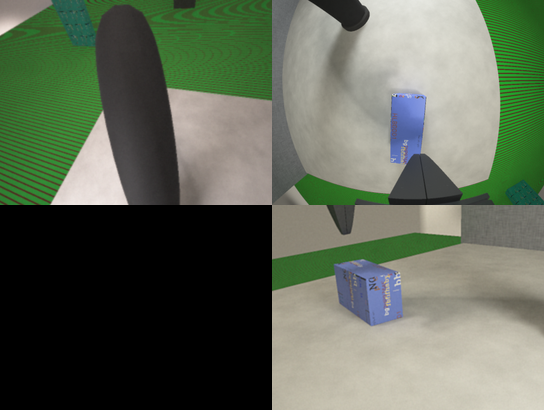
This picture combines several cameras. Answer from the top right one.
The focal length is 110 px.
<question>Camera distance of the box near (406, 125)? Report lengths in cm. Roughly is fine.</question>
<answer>19 cm.</answer>
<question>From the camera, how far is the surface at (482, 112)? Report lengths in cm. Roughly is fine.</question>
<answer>It's about 25 cm away.</answer>
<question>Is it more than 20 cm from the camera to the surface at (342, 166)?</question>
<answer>yes</answer>
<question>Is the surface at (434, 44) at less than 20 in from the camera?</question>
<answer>yes</answer>
